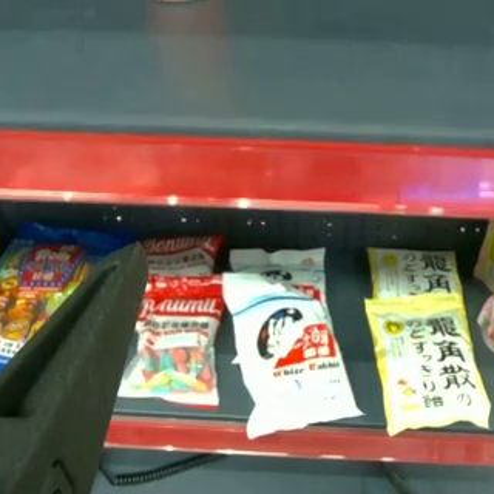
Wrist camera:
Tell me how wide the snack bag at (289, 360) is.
111 millimetres

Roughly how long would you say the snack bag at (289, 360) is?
166 millimetres

